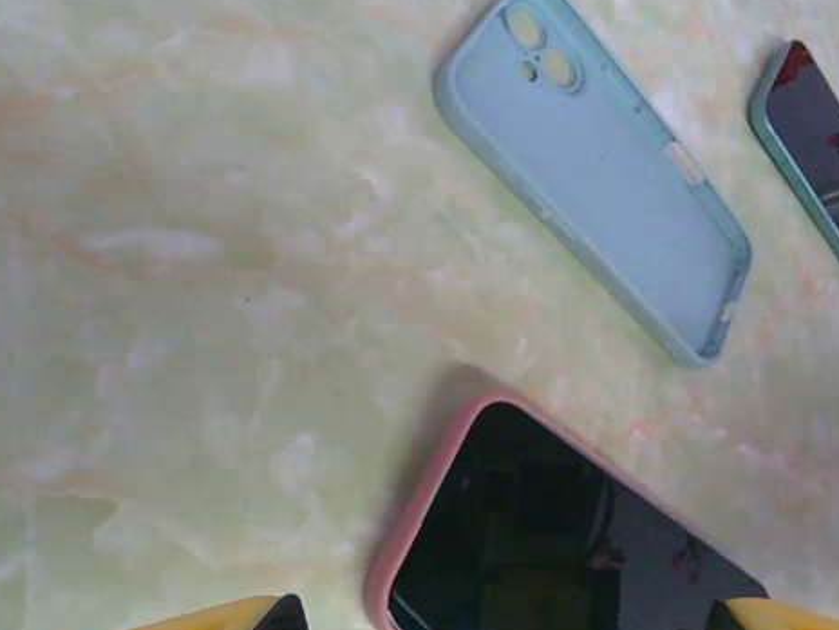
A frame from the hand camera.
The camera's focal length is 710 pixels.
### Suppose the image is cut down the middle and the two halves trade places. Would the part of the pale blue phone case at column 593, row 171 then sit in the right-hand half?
no

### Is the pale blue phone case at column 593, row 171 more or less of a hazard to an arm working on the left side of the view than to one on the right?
less

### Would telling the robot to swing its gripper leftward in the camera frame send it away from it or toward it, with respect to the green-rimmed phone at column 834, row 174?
away from it

